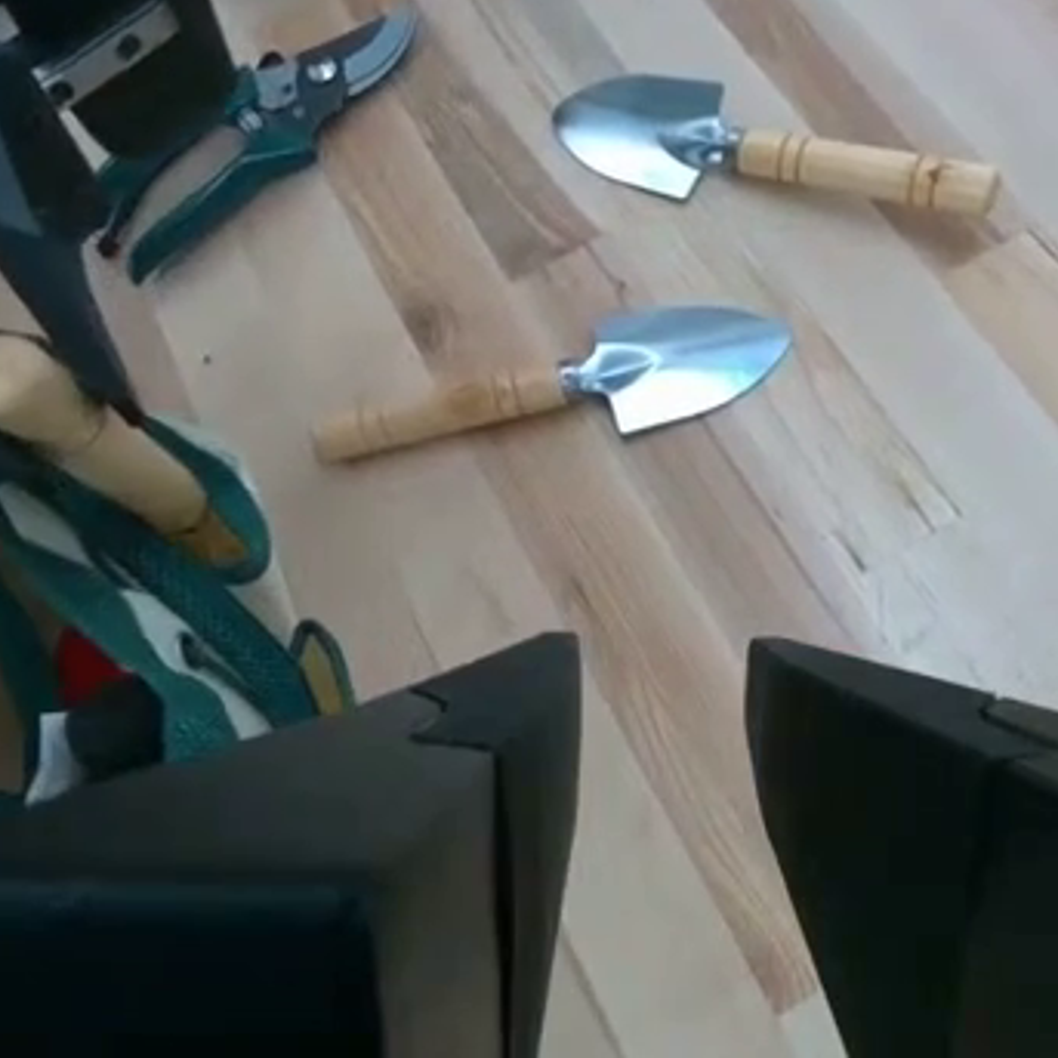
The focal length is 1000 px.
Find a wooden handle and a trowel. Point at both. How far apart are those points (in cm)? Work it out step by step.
Wooden handle: pixel (883, 174), depth ≈ 35.1 cm
Trowel: pixel (643, 131), depth ≈ 39.4 cm
Gap across the image ≈ 8.8 cm
Depth gap = 39.4 - 35.1 = 4.3 cm
Total distance = sqrt(gap across the image^2 + depth gap^2) = sqrt(8.8^2 + 4.3^2) = 9.8 cm
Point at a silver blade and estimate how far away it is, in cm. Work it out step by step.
Position in the image: (677, 359)
Edge pixels: (576, 388), (787, 329)
Span in pixels = sqrt((787 - 576)^2 + (388 - 329)^2) = 219 px
Physical span ≈ 7.8 cm
Distance = focal length * physical span / span in pixels = 1000 * 7.8 / 219 = 35.6 cm
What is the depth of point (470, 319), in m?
0.379
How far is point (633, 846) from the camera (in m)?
0.303
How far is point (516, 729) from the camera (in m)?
0.069
